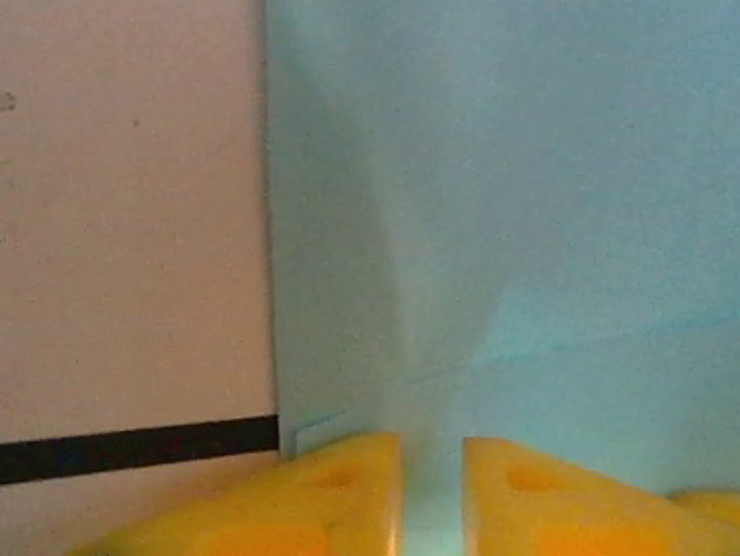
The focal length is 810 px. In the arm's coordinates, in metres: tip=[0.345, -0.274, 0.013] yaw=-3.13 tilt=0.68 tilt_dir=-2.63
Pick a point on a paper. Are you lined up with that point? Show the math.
Paper: at (624, 93)
Spot straight below the gripper: (413, 463)
Offset right in the picture ≈ 0.033 m
Offset up in the picture ≈ 0.044 m
Picture right, in the arm's axes = (cos(yaw), sin(yaw)) = (cos(-3.13), sin(-3.13)) = (-1.000, -0.012)
Picture up, in the arm's axes = (-sin(yaw), cos(yaw)) = (0.012, -1.000)
Move = offset right × picture right + offset up × picture up = 0.033 × (-1.000, -0.012) + 0.044 × (0.012, -1.000) = (-0.032, -0.044) m
Goal = tip + move = (0.345, -0.274) + (-0.032, -0.044) = (0.313, -0.318) m
Distance to move = √((-0.032)² + (-0.044)²) = 0.054 m
Lined up (within 0.02 m)? 0.054 ≥ 0.02, so no
